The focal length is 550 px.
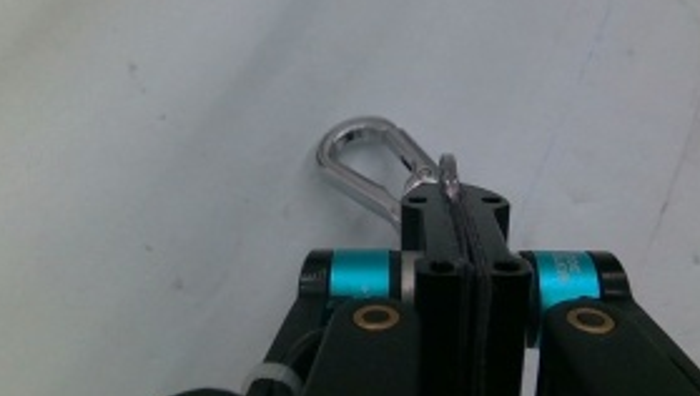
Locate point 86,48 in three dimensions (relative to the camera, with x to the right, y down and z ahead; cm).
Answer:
(-7.3, -4.2, 15.9)

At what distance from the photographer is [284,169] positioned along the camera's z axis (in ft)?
0.491

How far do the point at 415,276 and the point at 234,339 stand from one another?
71mm

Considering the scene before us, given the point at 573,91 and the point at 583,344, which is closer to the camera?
the point at 583,344

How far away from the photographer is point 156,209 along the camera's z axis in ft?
0.480

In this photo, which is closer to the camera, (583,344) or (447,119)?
(583,344)

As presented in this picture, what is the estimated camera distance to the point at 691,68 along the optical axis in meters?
0.160

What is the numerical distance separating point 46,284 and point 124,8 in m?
0.079

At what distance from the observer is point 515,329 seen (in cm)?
7.9

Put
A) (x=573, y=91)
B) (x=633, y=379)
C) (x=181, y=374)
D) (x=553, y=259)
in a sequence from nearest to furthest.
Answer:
(x=633, y=379), (x=553, y=259), (x=181, y=374), (x=573, y=91)

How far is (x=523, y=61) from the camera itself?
16.0 cm

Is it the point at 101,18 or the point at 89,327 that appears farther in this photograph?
the point at 101,18

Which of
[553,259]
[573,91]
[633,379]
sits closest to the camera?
[633,379]

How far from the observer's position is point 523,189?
0.149m

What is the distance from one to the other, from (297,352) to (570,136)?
0.113 metres

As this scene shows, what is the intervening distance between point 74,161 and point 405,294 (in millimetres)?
107

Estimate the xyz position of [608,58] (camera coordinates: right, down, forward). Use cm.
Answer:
(7.9, -4.3, 16.1)

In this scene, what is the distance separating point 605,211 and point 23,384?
15.5 centimetres

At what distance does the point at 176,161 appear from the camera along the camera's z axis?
150mm

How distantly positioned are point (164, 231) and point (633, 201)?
12.8 cm

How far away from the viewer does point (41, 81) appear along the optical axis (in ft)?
0.511

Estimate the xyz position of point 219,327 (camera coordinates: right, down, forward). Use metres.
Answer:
(-0.032, 0.032, 0.138)

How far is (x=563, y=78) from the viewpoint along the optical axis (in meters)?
0.158
